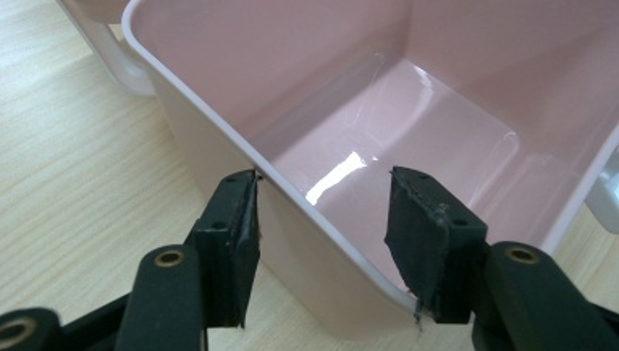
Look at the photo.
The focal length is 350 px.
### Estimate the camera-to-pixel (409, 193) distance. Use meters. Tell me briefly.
0.087 m from the camera.

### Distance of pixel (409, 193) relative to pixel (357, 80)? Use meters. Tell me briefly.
Approximately 0.212 m.

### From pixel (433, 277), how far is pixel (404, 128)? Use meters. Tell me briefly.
Looks like 0.202 m.

